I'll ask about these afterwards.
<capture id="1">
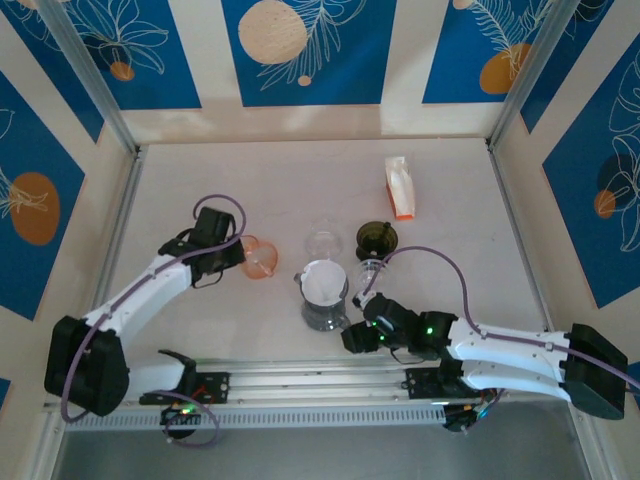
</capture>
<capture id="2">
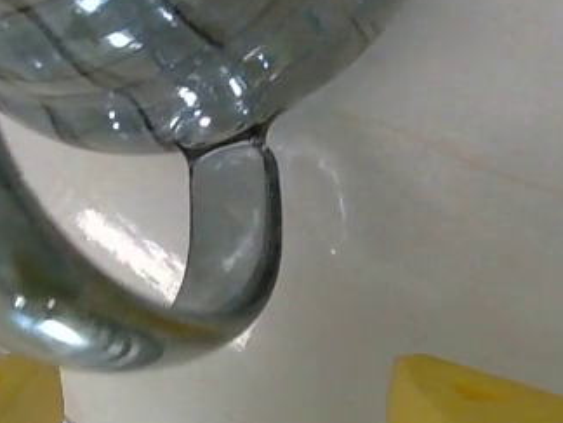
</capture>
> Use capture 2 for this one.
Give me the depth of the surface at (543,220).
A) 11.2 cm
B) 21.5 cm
A
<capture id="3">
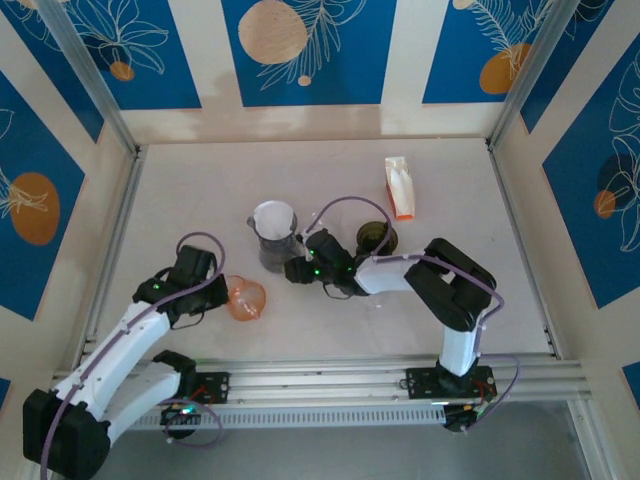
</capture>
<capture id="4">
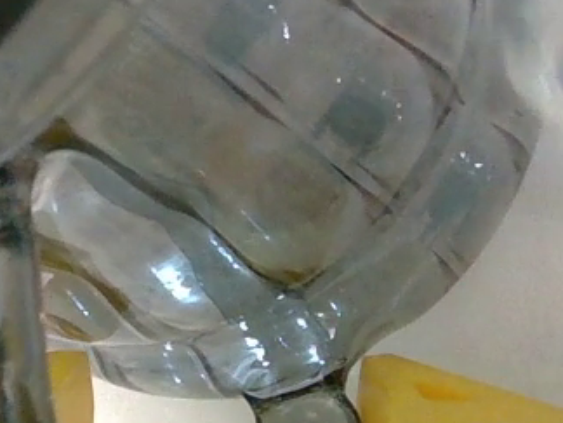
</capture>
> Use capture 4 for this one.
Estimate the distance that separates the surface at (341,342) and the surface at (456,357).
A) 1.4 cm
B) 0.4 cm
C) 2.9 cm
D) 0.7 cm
C
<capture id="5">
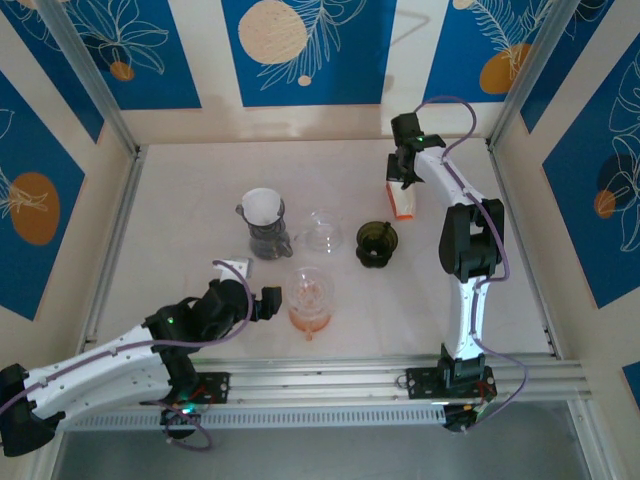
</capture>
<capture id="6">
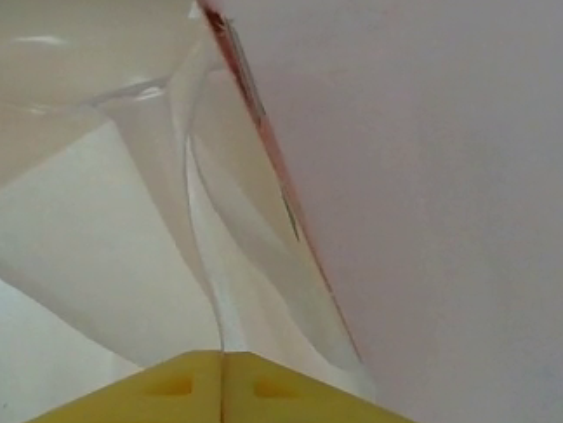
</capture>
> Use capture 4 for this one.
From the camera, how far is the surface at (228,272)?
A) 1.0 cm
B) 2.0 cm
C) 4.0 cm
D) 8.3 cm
D
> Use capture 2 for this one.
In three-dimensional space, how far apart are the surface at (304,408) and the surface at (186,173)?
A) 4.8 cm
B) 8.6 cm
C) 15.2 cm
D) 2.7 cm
A
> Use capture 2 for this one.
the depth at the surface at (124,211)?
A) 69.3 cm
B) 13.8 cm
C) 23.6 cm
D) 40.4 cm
B
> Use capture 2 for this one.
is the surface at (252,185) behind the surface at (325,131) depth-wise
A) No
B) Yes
A
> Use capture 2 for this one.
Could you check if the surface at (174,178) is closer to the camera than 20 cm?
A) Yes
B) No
A
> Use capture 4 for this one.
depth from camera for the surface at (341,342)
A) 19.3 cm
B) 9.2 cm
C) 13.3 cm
B
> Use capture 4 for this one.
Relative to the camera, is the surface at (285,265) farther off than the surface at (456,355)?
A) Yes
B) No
B
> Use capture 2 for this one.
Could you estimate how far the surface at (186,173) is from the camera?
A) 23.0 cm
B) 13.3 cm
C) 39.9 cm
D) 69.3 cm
B
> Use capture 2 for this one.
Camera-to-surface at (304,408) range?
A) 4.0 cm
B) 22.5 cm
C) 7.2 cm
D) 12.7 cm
D
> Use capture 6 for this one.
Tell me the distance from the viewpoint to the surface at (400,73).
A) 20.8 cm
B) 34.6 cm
A
